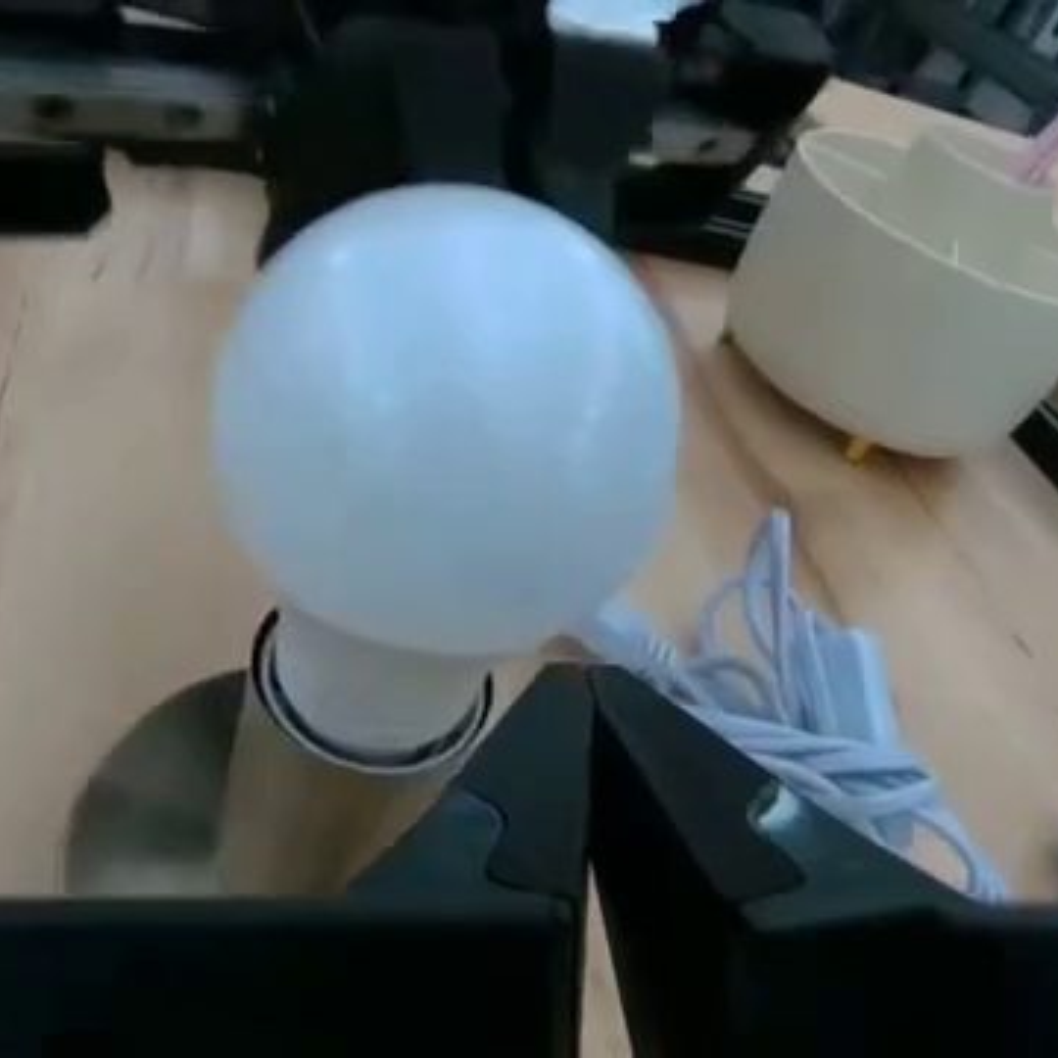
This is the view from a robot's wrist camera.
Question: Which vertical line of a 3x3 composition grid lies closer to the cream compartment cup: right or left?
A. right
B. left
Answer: A

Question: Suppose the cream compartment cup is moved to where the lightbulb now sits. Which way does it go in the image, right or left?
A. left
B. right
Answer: A

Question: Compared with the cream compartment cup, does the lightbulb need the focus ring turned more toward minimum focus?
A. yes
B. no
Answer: A

